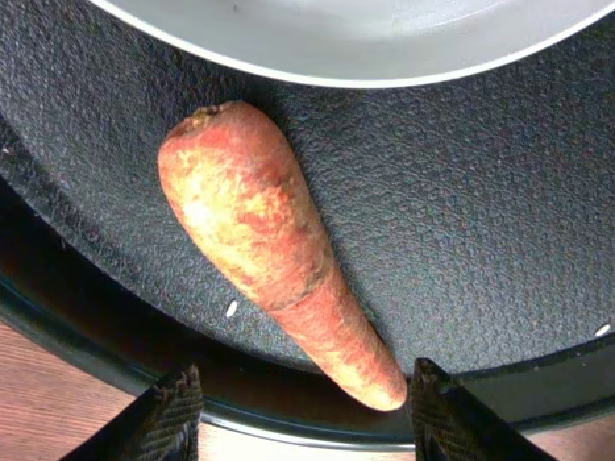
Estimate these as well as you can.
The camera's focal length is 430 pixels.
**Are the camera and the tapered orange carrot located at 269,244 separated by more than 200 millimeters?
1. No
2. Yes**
1. No

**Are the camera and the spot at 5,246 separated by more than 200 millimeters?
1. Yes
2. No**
2. No

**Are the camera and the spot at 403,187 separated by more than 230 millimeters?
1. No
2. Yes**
1. No

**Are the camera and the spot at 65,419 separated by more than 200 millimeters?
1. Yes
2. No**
2. No

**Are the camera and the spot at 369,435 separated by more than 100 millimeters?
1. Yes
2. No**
1. Yes

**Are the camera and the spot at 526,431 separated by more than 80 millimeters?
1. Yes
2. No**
1. Yes

